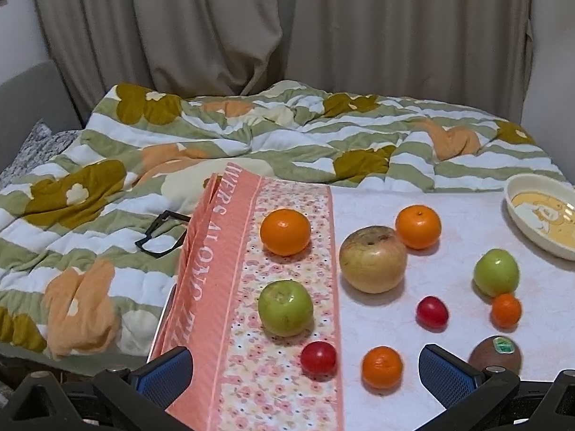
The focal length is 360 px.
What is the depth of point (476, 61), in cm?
128.9
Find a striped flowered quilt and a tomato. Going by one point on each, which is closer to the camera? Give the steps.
Striped flowered quilt: at (117, 176), depth ≈ 88.5 cm
Tomato: at (319, 358), depth ≈ 30.4 cm
Compare the depths: 30.4 < 88.5
Closer: tomato
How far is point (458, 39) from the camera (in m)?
1.210
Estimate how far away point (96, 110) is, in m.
0.956
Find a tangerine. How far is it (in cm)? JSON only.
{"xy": [382, 367], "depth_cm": 28.6}
